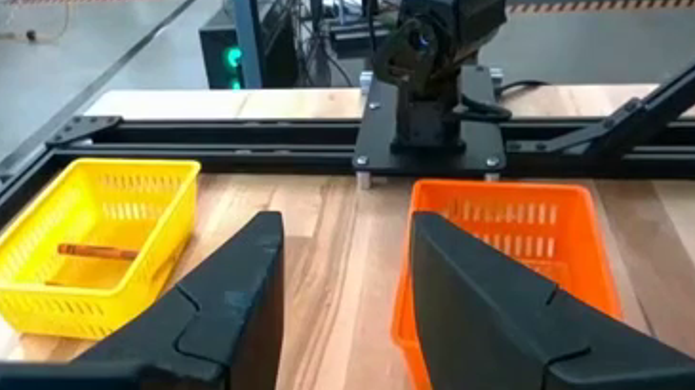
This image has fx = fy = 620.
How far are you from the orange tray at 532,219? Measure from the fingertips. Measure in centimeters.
Approx. 34.5 cm

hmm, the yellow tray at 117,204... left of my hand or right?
Left

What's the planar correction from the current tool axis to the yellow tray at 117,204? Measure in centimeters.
16.2 cm to the left and 17.5 cm down

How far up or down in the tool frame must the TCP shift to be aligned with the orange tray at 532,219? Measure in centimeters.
14.0 cm down

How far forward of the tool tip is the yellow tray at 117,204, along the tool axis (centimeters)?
Approx. 36.9 cm

